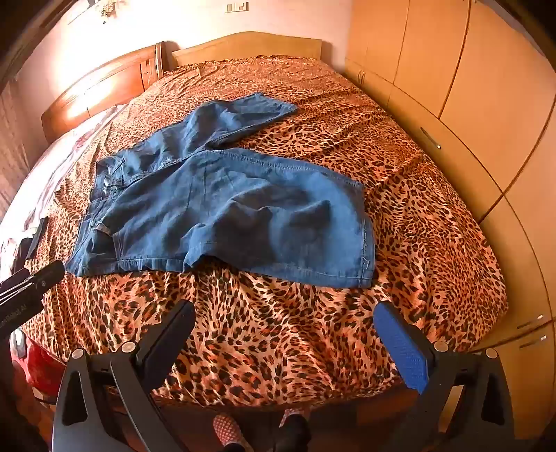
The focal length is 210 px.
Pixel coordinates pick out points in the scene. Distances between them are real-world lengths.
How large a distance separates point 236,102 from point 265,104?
0.358 feet

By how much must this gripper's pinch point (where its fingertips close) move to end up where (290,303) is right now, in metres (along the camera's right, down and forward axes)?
(0.012, 0.046, 0.132)

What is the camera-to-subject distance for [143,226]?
0.306 meters

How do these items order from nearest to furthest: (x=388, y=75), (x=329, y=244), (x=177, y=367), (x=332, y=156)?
(x=177, y=367)
(x=329, y=244)
(x=332, y=156)
(x=388, y=75)

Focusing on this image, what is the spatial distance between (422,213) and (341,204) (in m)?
0.186

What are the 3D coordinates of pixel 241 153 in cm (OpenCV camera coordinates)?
(-7.6, -16.3, 39.2)

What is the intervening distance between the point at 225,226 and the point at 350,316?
0.656 feet

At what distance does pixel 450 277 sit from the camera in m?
0.273

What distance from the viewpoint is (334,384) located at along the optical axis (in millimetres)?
205

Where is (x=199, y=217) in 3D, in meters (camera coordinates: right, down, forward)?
(-0.128, -0.033, 0.325)

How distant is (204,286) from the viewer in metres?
0.272

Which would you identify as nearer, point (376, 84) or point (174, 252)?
point (174, 252)

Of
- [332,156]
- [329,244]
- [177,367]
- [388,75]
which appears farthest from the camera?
[388,75]

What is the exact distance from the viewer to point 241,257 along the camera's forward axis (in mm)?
278

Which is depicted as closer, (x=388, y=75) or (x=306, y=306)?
(x=306, y=306)

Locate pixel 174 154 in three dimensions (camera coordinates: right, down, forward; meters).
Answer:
(-0.241, -0.190, 0.420)

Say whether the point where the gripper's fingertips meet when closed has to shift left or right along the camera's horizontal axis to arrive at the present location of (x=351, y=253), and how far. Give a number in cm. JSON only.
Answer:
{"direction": "right", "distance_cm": 9.4}

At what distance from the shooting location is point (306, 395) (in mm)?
202

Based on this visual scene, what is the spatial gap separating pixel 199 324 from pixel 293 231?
0.176 m

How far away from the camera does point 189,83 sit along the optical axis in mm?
832

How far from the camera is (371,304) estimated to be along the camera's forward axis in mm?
261

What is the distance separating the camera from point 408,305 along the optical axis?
10.03 inches

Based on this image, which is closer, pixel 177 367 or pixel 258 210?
pixel 177 367

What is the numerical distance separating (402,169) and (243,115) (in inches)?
16.57

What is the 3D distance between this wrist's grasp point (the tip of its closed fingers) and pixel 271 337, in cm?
13.8

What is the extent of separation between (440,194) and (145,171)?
2.209 ft

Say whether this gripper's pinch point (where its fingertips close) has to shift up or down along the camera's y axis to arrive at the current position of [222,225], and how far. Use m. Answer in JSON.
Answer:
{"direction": "up", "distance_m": 0.053}
